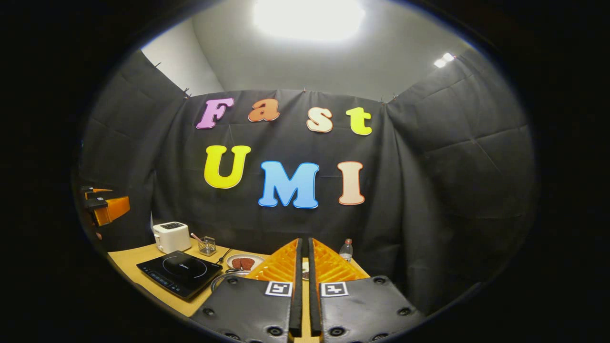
- So how far away from us is pixel [330, 109] in this picture?
1) 109.2 cm 2) 53.6 cm
- 1)
- What's the 3D distance pixel [330, 109] to pixel [408, 227]?
1) 250.8 cm 2) 165.0 cm 3) 108.6 cm 4) 71.4 cm
- 3)
- What's the depth to pixel [421, 224]?
1) 63.1 cm 2) 6.8 cm 3) 30.0 cm 4) 14.2 cm
- 1)
- If I drew a straight line from pixel [332, 83] to pixel [421, 224], how long would it be?
1) 169.5 cm 2) 80.2 cm 3) 116.6 cm 4) 246.4 cm
- 4)
- Check: pixel [204, 154] nearer than 70 cm to camera?
1) Yes 2) No
- 2)
- Would pixel [408, 227] be more than 100 cm from the camera in this shot?
1) No 2) Yes
- 1)
- camera to pixel [283, 96] distance pls
1) 78.9 cm 2) 110.7 cm
- 2)
